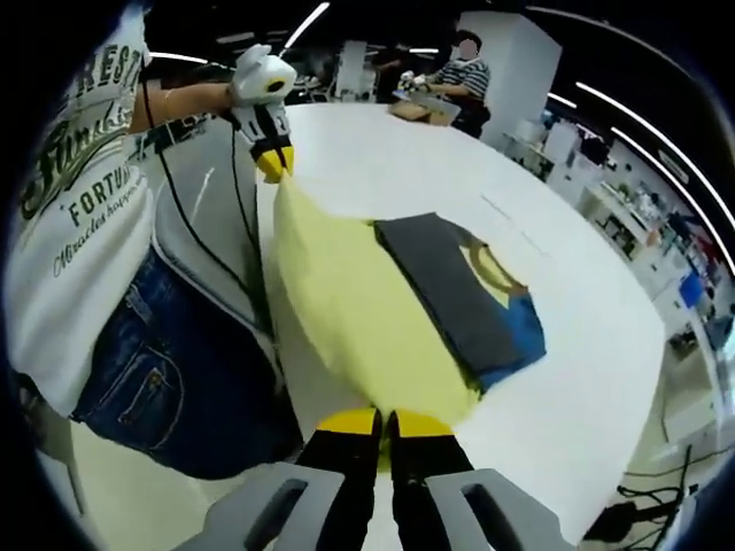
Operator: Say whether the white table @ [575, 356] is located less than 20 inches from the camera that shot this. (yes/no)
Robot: yes
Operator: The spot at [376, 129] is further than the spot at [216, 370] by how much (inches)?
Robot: 27.3
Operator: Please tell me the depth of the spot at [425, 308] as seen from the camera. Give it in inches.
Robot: 12.4
